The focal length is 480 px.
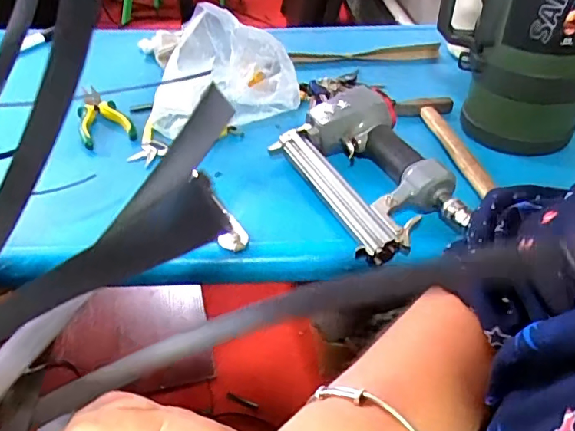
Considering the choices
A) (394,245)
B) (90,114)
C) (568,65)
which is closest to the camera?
(394,245)

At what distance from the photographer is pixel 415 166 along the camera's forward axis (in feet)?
1.761

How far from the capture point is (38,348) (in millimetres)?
139

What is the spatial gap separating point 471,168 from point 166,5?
2475 mm

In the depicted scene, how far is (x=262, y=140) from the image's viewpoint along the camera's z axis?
66.8 cm

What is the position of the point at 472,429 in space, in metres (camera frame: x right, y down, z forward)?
(0.098, 0.113, 0.256)

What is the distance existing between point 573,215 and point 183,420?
0.236 m

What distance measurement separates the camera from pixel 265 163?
2.049ft

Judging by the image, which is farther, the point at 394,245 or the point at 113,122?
the point at 113,122

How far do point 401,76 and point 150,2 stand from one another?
2220 millimetres

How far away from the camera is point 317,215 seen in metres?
0.555

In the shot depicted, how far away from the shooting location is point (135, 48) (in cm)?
87.2

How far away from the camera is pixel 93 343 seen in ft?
3.324

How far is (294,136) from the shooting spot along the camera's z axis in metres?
0.601

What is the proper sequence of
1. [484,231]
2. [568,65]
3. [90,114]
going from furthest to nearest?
[90,114]
[568,65]
[484,231]

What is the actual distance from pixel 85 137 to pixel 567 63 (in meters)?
0.594

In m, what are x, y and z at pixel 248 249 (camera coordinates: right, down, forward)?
(-0.041, 0.036, 0.505)

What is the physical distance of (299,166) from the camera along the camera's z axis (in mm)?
590

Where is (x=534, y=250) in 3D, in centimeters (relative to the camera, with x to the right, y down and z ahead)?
(14.3, 2.0, 28.0)

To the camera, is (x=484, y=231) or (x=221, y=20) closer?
(x=484, y=231)

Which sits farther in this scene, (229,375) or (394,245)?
(229,375)

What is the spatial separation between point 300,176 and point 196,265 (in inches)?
6.77
